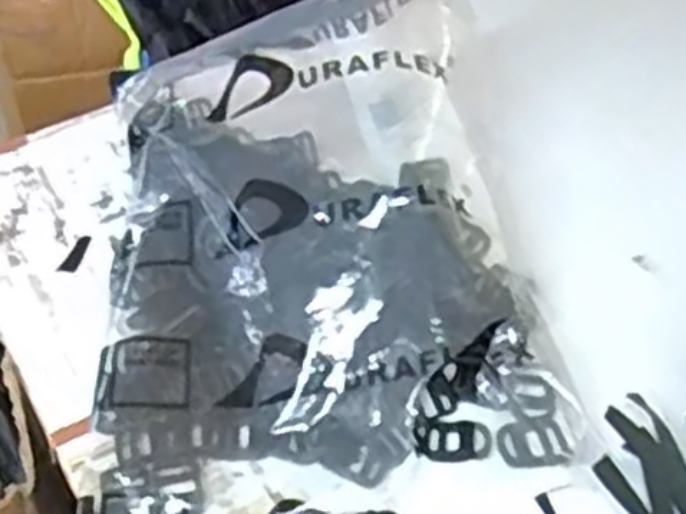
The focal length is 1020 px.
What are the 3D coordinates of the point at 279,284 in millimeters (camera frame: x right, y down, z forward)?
(-36, 16, 577)

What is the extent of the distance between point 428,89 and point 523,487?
26.7 centimetres

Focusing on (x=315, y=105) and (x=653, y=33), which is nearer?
(x=315, y=105)

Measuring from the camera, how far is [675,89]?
76.2cm

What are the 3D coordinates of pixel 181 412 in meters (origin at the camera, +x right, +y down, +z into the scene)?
(-0.090, 0.086, 0.564)

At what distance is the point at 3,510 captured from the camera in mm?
794

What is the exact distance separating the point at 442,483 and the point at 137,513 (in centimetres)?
16.1

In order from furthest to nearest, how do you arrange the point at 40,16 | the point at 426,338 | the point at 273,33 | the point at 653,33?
the point at 40,16
the point at 653,33
the point at 273,33
the point at 426,338

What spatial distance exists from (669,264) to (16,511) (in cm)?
52.7

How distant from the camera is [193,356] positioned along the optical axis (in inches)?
22.67

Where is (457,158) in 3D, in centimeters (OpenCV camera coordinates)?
(7.5, -6.5, 68.2)

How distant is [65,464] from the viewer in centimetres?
56.0

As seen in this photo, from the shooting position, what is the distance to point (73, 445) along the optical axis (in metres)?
0.565

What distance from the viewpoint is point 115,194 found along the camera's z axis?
0.699m

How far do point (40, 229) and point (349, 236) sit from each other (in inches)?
9.53

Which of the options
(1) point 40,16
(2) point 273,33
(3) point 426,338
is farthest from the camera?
(1) point 40,16

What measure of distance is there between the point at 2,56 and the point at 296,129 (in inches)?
32.30

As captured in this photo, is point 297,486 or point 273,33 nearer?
point 297,486

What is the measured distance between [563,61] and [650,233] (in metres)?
0.174

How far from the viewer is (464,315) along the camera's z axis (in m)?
0.540

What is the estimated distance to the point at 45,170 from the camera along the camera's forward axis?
72.3cm

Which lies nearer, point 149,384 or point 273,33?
point 149,384

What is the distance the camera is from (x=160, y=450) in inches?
21.86
